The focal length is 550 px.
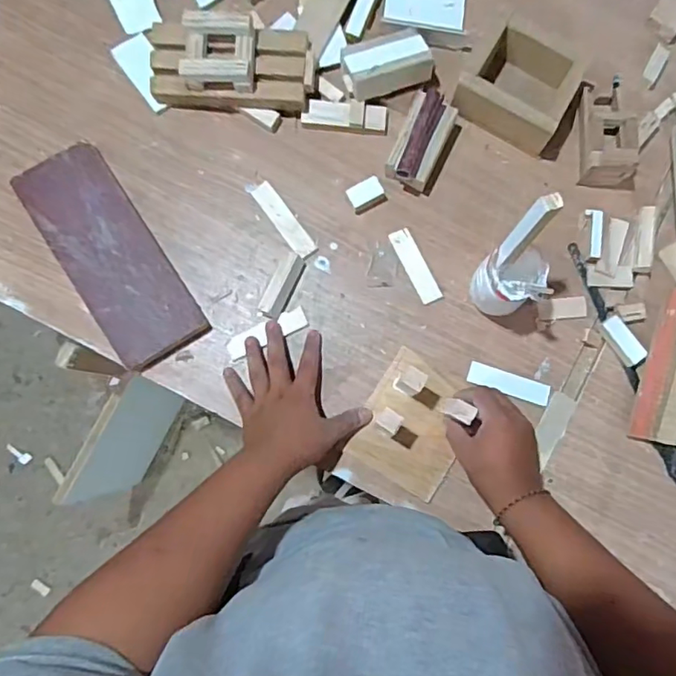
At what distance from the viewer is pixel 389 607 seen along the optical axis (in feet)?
0.978

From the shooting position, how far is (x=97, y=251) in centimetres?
62.6

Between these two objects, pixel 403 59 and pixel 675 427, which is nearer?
pixel 675 427

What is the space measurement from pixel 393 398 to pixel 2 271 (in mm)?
439

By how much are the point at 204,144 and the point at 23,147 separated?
0.191 meters

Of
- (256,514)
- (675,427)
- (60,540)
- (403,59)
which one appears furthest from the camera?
(60,540)

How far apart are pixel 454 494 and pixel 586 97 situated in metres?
0.490

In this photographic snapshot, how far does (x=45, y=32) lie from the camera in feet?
2.266

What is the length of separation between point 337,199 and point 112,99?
27.3cm

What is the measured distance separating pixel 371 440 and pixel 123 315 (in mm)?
292

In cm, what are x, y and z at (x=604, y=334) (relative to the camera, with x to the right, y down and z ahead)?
(30.9, -0.4, 60.8)

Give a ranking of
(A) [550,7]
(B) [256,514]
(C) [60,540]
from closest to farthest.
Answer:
(B) [256,514] < (A) [550,7] < (C) [60,540]

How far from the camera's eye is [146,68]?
26.37 inches

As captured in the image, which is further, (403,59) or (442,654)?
(403,59)

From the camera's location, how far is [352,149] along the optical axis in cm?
65.3

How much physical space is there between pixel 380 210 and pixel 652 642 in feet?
1.611

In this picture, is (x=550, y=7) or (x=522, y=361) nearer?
(x=522, y=361)

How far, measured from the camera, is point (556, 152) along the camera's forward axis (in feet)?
2.138

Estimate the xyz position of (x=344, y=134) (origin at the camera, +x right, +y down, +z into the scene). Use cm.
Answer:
(1.2, -23.1, 65.7)

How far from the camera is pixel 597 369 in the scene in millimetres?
608

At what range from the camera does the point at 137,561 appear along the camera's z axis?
1.331 feet

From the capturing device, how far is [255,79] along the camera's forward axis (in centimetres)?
64.9

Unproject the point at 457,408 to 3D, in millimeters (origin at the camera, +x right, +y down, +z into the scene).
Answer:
(121, 71, 537)
